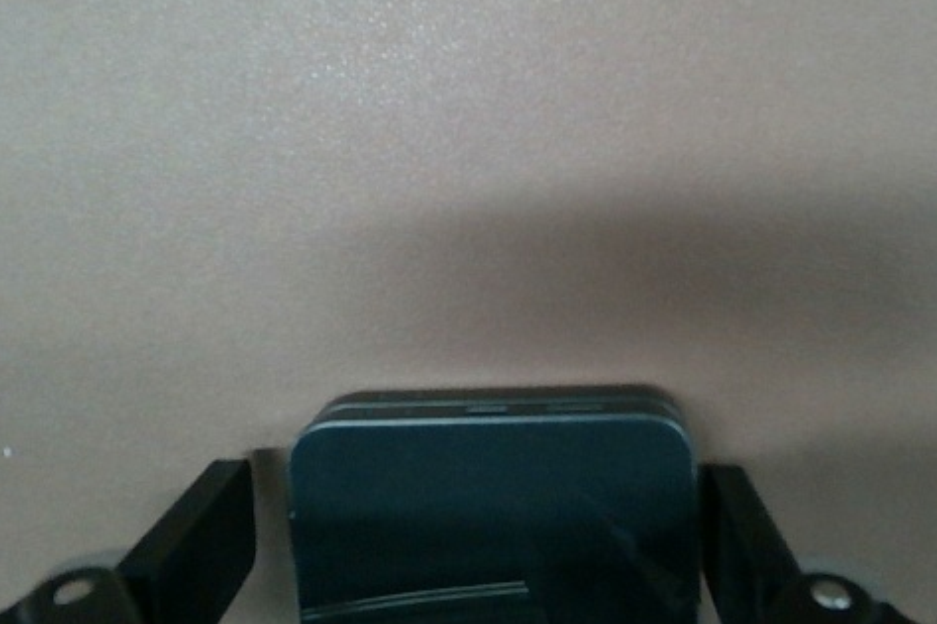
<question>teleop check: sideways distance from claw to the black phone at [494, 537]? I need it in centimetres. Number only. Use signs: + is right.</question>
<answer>+0.3</answer>
